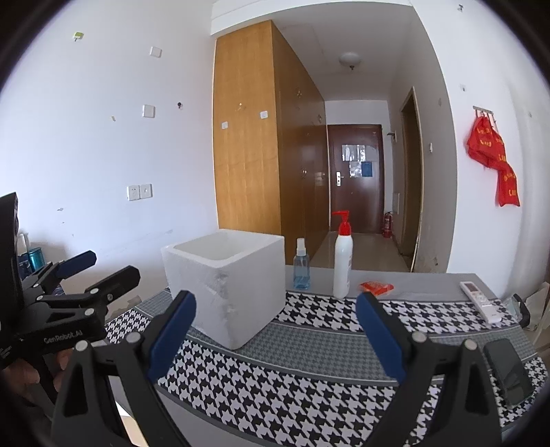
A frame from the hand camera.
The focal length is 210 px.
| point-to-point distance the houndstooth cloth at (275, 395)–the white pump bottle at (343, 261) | 0.30 m |
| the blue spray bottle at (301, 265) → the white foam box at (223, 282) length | 0.26 m |
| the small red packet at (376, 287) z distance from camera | 0.44 m |
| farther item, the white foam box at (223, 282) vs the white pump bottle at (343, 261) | the white pump bottle |
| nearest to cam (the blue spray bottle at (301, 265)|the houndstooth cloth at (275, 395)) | the houndstooth cloth |
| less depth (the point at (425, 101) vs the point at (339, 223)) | the point at (425, 101) |
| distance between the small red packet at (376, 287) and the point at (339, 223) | 3.57 m |
